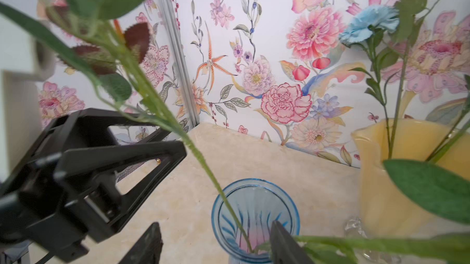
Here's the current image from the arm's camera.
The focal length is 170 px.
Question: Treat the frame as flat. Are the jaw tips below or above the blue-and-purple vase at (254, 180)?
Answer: below

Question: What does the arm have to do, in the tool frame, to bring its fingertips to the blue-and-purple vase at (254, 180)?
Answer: right 2.1 in, down 2.7 in and forward 4.8 in

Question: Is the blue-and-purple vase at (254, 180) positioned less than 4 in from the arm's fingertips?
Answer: nope

